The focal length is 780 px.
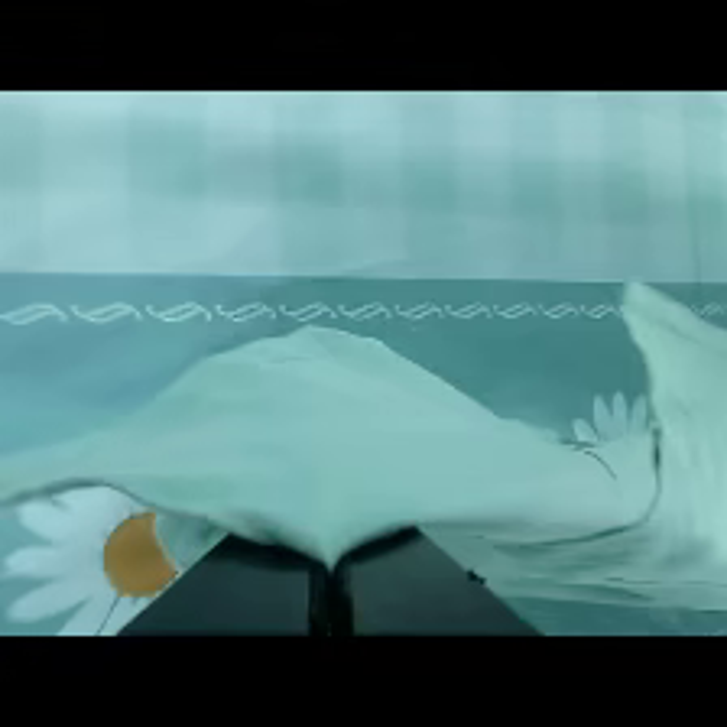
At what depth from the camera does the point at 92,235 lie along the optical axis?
36.1 centimetres

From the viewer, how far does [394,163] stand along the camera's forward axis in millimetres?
436

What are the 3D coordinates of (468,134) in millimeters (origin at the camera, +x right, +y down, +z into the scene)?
(77, -143, 460)

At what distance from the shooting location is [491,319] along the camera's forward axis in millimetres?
459

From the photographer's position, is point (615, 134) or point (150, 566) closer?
point (150, 566)

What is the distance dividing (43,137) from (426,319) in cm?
21.6

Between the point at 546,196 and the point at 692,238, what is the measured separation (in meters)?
0.129

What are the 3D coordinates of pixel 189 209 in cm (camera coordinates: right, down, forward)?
(-7.3, -8.2, 38.3)

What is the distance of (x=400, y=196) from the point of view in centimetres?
43.7

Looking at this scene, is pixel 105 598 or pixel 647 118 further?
pixel 647 118

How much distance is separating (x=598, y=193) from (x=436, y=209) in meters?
0.127

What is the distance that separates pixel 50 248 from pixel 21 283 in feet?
0.070

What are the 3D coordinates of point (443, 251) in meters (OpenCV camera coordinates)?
(0.060, -0.071, 0.447)

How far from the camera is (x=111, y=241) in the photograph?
0.365 metres

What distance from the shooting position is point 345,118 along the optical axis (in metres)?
0.425

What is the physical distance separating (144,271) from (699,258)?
384 millimetres

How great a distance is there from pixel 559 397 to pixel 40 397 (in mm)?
299

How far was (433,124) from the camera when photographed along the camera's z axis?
0.449m

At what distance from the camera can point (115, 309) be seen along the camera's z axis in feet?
1.190

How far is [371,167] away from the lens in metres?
0.430

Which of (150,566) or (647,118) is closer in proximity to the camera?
(150,566)
